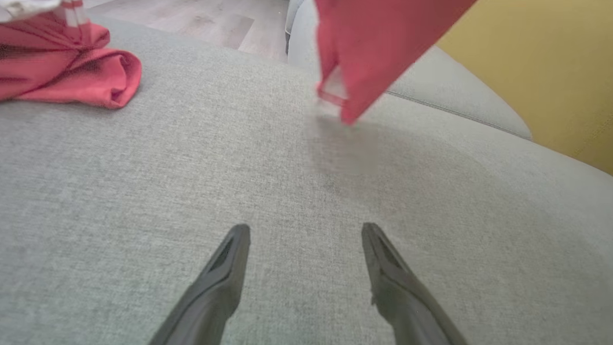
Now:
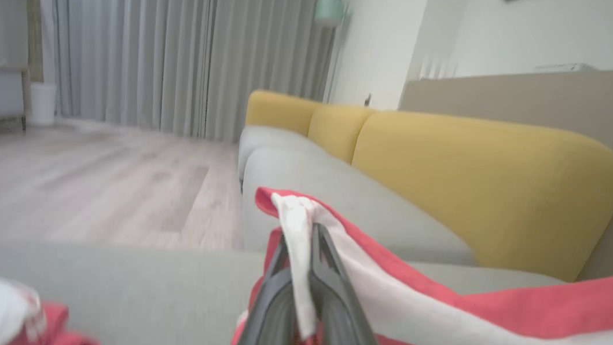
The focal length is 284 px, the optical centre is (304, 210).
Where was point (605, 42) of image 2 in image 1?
out of view
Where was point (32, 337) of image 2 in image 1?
[71, 23]
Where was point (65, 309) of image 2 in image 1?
[106, 32]
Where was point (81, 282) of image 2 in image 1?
[123, 34]
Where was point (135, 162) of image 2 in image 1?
[176, 2]
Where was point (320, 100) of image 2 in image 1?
out of view
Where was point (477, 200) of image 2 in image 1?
[561, 83]
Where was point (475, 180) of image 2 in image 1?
[568, 58]
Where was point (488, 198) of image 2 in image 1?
[576, 81]
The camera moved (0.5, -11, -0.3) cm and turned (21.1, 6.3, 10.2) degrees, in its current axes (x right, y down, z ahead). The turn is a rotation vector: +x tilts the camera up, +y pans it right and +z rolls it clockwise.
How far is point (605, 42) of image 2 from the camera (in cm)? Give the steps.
In image 1: out of view, so can't triangulate
Estimated depth ~ 99.2 cm
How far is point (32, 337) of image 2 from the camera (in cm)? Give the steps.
In image 1: (71, 23)
Lens distortion: too large to triangulate
Estimated depth ~ 18.4 cm
